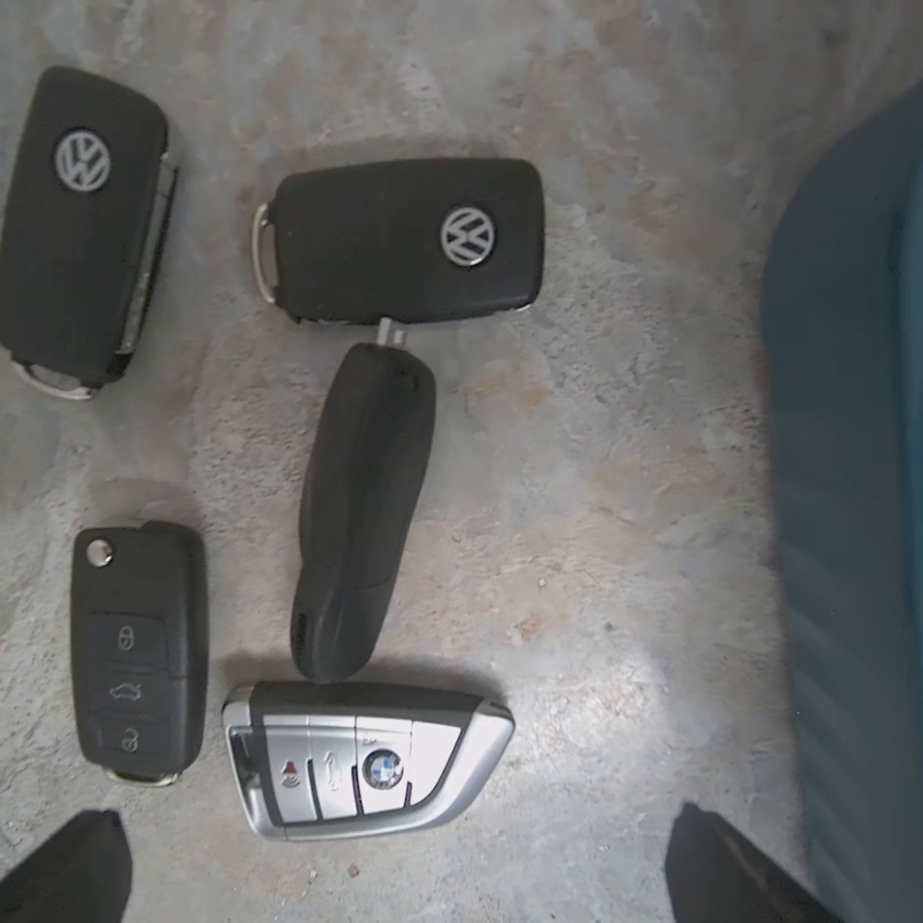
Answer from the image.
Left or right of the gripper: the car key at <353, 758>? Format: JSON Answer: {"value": "left"}
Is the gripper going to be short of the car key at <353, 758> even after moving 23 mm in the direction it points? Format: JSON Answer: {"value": true}
